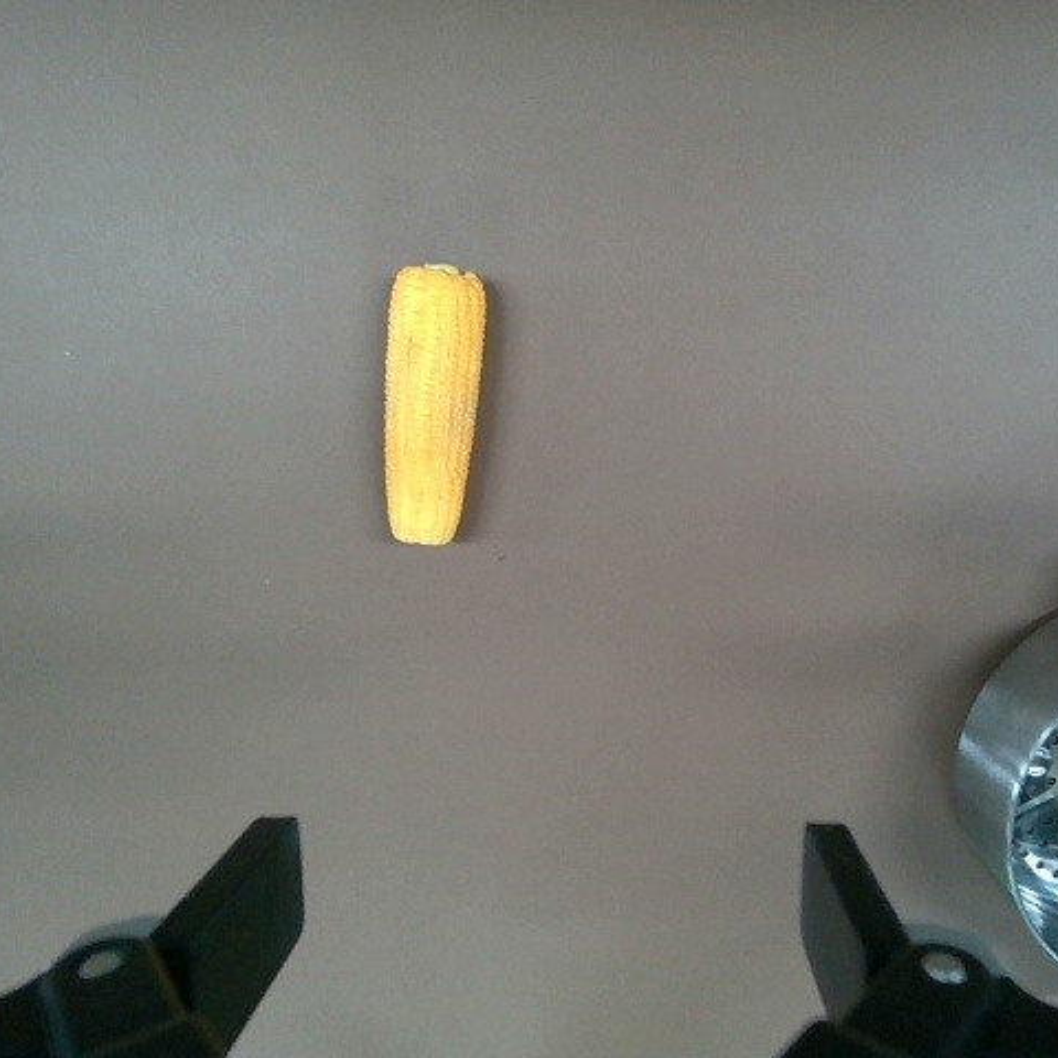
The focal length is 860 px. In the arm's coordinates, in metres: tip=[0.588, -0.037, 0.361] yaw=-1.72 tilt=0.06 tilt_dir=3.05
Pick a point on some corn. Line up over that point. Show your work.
Corn: at (437, 298)
Going straight down, the gripper lands at: (590, 525)
Gap right in the image ≈ -0.079 m
Gap up in the image ≈ 0.131 m
Image right, in the arm's axes = (cos(yaw), sin(yaw)) = (cos(-1.72), sin(-1.72)) = (-0.149, -0.989)
Image up, in the arm's axes = (-sin(yaw), cos(yaw)) = (0.989, -0.149)
Move = gap right * image right + gap up * image up = -0.079 * (-0.149, -0.989) + 0.131 * (0.989, -0.149) = (0.141, 0.059) m
New position = tip + move = (0.588, -0.037) + (0.141, 0.059) = (0.729, 0.022) m
Length of the move = sqrt(0.141^2 + 0.059^2) = 0.153 m
Lined up before moving (within 0.02 m)? 0.153 >= 0.02, so no
